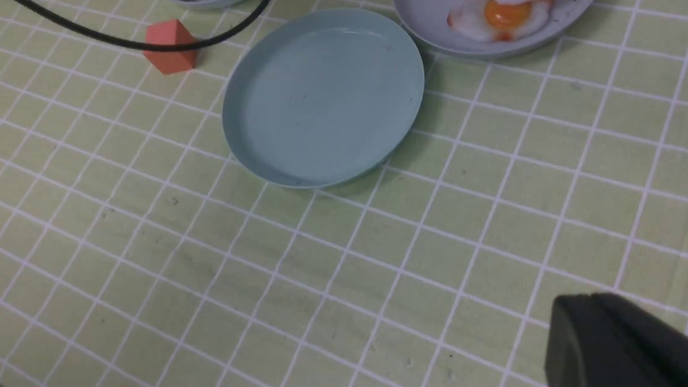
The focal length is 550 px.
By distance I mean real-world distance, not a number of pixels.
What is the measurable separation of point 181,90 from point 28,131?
0.589 feet

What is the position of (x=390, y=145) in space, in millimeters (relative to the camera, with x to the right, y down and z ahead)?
(39, -40, 463)

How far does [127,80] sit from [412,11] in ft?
0.999

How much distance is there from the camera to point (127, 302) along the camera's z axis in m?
0.480

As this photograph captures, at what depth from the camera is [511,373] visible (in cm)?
36.6

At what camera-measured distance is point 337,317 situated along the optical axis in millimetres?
419

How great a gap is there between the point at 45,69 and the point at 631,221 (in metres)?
0.615

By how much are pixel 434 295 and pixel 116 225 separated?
30.0 cm

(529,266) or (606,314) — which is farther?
(529,266)

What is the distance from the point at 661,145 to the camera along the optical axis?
0.400 m

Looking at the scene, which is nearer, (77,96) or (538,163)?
(538,163)

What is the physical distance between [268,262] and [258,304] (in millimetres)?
35

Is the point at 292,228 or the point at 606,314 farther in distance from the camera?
the point at 292,228

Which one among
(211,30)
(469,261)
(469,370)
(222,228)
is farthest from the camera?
(211,30)

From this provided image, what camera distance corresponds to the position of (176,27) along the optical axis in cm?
55.5

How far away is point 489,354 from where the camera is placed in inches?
14.78

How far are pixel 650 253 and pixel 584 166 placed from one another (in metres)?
0.078

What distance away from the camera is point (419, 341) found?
0.393m

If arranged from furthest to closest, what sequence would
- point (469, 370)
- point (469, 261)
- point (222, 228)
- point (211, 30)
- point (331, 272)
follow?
point (211, 30)
point (222, 228)
point (331, 272)
point (469, 261)
point (469, 370)

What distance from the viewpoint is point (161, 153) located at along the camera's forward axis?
53.9 cm

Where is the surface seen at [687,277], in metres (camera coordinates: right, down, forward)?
(0.226, 0.055, 0.359)

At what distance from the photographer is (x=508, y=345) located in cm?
37.4

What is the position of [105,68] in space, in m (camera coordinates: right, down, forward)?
(-0.255, -0.134, 0.614)
